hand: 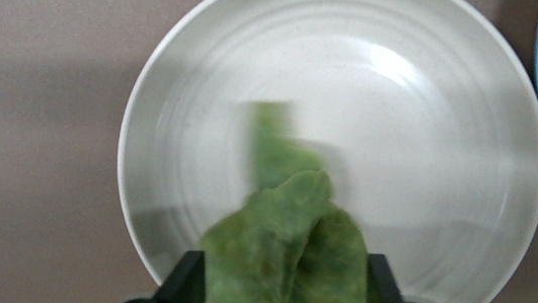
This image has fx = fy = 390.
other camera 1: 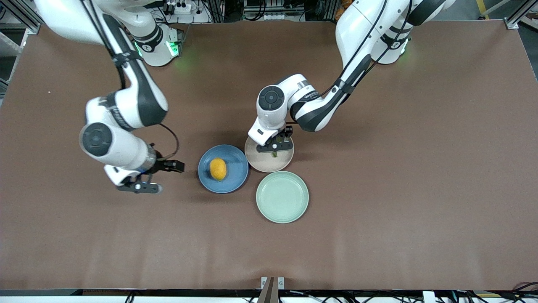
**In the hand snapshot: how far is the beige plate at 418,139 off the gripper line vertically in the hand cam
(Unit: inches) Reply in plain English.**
That's 2.2 in up, gripper frame.

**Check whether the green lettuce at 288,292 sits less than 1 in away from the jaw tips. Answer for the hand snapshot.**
yes

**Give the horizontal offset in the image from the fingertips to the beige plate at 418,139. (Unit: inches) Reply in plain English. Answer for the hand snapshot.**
Probably 2.5 in right.

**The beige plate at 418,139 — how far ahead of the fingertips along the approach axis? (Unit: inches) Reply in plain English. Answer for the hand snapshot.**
1.3 in from the fingertips.

